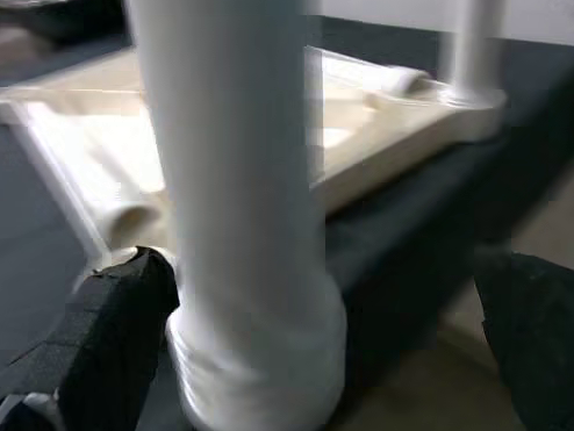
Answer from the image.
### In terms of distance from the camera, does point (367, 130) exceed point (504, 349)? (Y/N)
Y

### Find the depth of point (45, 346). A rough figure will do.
3 in

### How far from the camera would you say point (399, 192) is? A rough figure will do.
14 in

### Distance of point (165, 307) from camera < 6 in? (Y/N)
Y

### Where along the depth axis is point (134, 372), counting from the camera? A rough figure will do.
3 in

